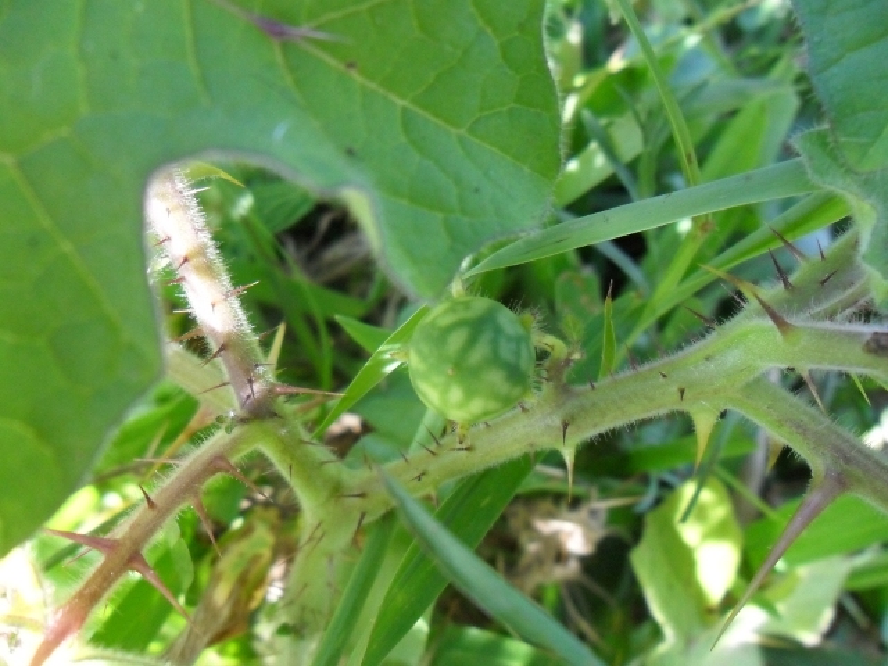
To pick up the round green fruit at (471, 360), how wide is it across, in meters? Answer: approximately 0.014 meters
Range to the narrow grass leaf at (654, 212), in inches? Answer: approximately 6.0 inches
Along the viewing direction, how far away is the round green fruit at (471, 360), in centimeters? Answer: approximately 13.3 centimeters
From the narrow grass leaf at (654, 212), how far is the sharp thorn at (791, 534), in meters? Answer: approximately 0.043 meters
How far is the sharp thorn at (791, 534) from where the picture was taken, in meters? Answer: approximately 0.138 meters
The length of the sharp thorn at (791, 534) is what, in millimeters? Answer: approximately 24 millimeters
